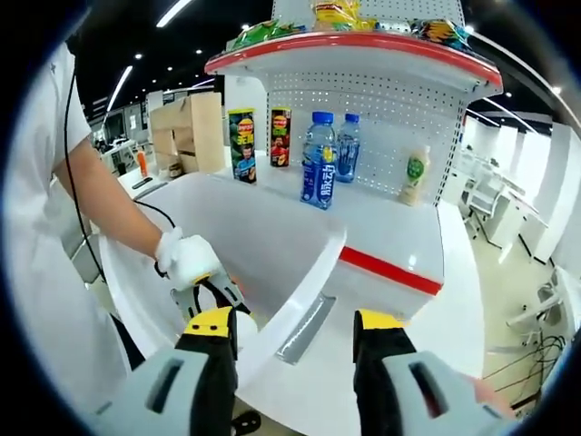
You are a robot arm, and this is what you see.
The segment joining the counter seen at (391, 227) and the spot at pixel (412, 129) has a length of 32.3 cm.
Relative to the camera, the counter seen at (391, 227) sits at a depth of 38.4 cm.
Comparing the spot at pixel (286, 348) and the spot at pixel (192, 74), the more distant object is the spot at pixel (192, 74).
